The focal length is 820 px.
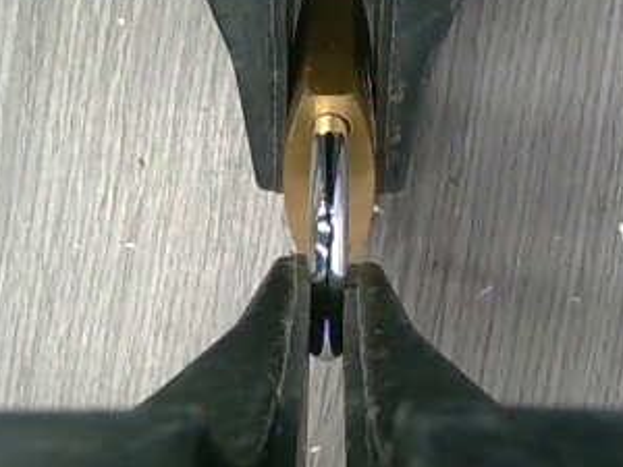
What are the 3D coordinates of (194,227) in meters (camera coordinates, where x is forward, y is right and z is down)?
(0.202, -0.029, -0.002)

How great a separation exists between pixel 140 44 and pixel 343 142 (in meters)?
0.08

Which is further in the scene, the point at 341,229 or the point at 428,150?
the point at 428,150

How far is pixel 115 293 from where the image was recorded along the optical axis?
205mm

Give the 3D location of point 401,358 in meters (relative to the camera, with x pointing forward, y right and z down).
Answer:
(0.097, 0.011, 0.014)

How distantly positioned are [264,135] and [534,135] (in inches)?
2.81

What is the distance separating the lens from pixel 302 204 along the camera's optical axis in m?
0.15

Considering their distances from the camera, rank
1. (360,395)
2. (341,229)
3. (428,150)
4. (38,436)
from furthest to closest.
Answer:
(428,150)
(341,229)
(360,395)
(38,436)

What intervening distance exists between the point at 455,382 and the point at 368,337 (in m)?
0.02

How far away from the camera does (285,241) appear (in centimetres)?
20.1

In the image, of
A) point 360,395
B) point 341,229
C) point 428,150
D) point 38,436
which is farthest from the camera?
point 428,150

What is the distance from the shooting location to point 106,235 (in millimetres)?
204

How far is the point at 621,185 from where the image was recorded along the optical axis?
193 millimetres

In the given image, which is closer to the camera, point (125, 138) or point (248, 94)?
point (248, 94)

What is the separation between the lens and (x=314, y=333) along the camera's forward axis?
133 mm

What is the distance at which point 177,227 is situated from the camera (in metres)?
0.20

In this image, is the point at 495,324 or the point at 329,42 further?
the point at 495,324

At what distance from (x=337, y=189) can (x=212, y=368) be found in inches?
1.98

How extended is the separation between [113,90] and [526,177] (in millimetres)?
103

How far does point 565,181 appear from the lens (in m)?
0.19

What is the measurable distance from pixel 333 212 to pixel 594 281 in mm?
89

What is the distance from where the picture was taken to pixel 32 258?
0.21m

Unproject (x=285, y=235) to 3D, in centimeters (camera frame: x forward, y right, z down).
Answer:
(20.1, -0.6, 0.0)
